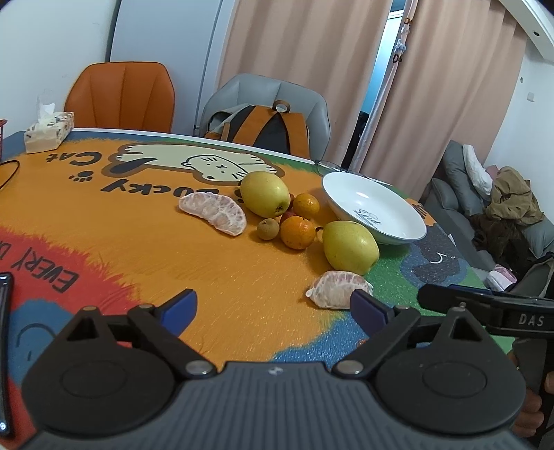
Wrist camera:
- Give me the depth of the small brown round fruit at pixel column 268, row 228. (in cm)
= 31
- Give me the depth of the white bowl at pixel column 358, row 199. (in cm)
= 48
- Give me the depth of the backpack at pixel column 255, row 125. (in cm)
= 80
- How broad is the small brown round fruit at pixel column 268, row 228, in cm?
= 3
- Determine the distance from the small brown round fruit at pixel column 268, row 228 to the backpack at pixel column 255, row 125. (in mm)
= 597
